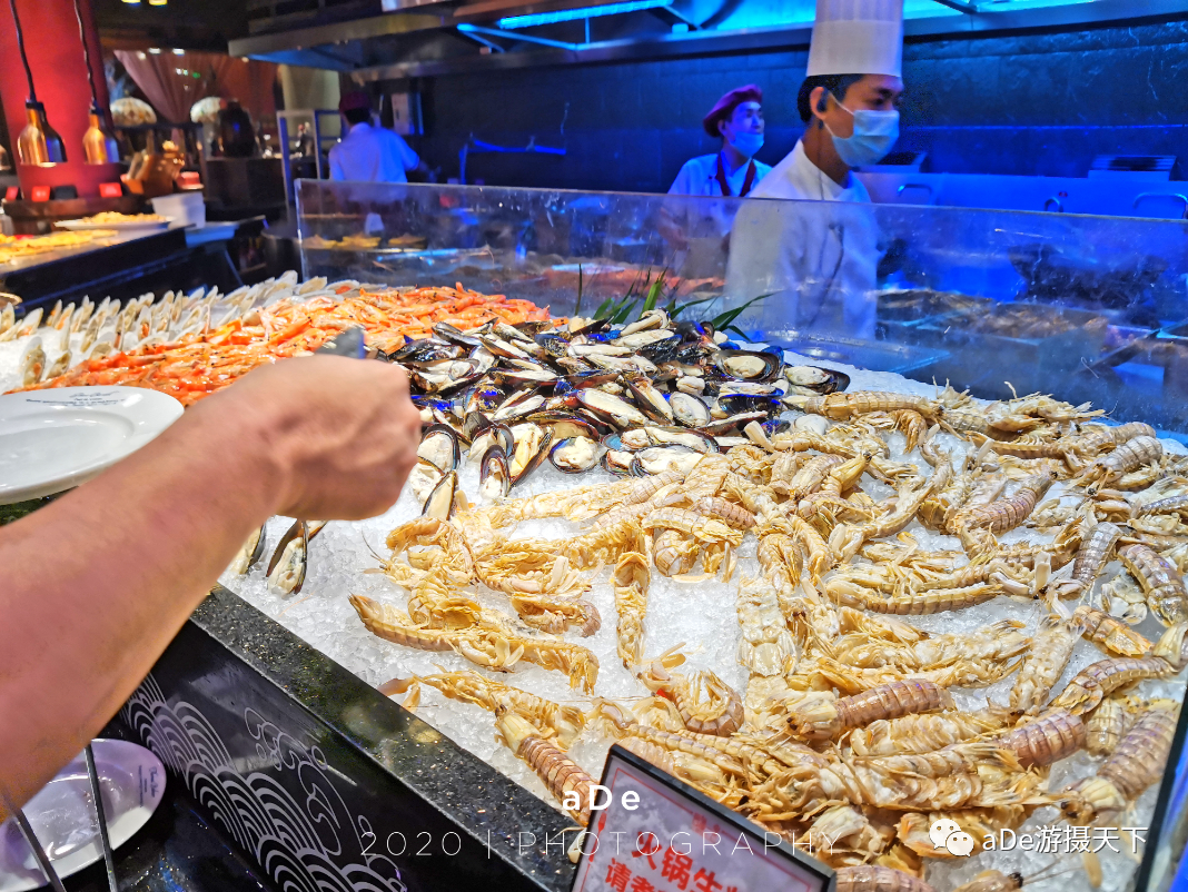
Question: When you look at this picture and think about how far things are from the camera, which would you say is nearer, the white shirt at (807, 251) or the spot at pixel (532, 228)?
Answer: the white shirt at (807, 251)

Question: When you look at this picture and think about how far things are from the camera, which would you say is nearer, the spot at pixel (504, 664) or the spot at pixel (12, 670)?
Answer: the spot at pixel (12, 670)

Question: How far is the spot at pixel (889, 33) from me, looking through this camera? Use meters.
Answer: 3.12 metres

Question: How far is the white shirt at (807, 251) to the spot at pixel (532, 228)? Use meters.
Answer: 0.98 metres

